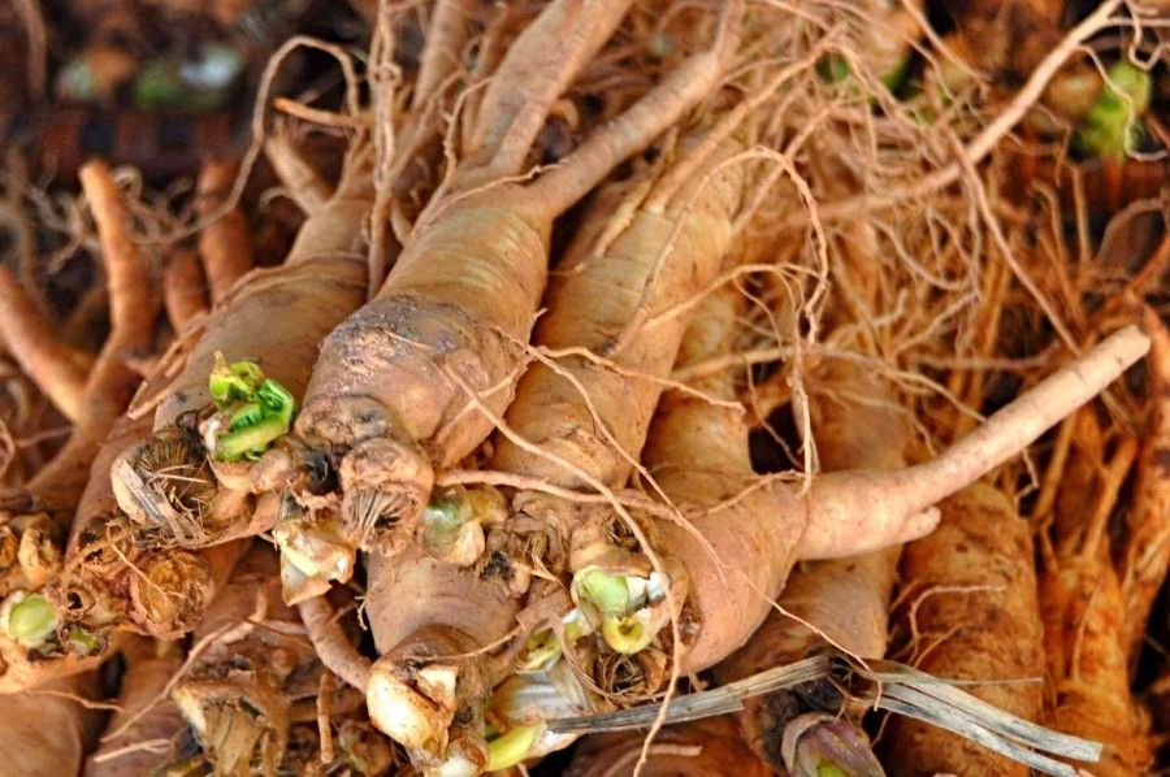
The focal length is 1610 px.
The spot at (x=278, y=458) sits 25.8 centimetres from the camera.
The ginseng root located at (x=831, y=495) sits 32.5 centimetres from the camera.
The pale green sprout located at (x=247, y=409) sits 26.4 centimetres from the camera.
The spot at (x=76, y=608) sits 28.3 centimetres from the camera.
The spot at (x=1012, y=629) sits 35.0 centimetres from the camera.
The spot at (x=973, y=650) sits 34.2 centimetres from the camera.
